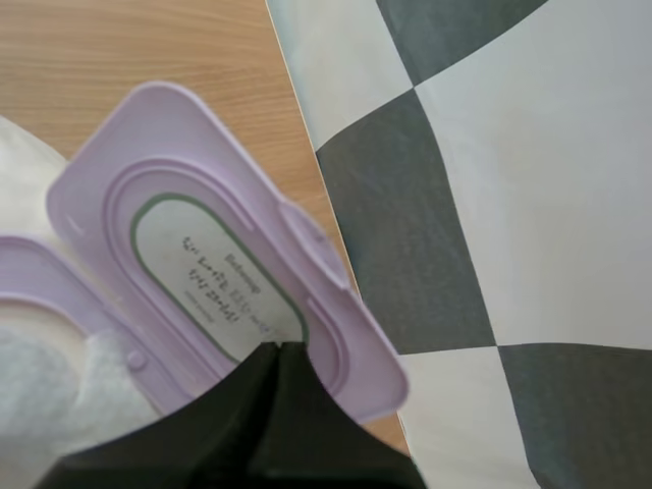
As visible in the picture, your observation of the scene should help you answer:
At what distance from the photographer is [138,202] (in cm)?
12.1

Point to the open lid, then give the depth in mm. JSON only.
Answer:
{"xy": [205, 269], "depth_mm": 124}

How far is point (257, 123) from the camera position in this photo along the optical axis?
259 millimetres

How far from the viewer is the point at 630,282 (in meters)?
0.153

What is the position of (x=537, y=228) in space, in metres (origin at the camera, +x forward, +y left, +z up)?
(0.187, -0.100, 0.009)

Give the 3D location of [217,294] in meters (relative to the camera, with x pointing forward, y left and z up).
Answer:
(0.125, 0.035, -0.015)

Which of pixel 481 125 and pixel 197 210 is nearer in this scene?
pixel 197 210

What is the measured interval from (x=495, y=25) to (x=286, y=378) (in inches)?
7.47

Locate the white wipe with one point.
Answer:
(41, 387)

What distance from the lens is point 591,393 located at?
175 millimetres

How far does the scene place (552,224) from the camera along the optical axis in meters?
0.180

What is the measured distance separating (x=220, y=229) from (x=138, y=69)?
0.158m

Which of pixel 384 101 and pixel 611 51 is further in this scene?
pixel 384 101

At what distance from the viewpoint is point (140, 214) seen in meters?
0.122

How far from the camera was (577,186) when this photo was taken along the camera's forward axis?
0.167 metres

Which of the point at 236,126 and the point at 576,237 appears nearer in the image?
the point at 576,237

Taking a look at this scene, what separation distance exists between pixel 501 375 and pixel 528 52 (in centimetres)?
16.4

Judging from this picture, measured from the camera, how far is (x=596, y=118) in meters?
0.156
